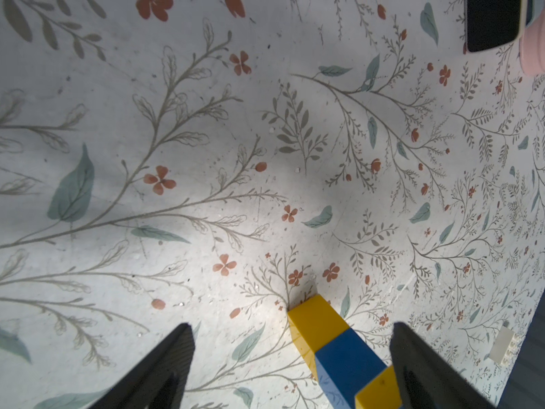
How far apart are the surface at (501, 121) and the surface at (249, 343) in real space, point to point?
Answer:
I'd say 367 mm.
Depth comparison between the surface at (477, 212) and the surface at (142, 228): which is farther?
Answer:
The farther one is the surface at (477, 212).
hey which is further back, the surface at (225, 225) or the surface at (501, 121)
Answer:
The farther one is the surface at (501, 121).
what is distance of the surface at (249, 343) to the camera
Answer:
I'd say 174 mm.
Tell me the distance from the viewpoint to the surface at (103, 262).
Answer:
Around 126 mm.
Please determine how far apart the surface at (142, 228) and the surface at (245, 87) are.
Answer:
I get 94 mm.
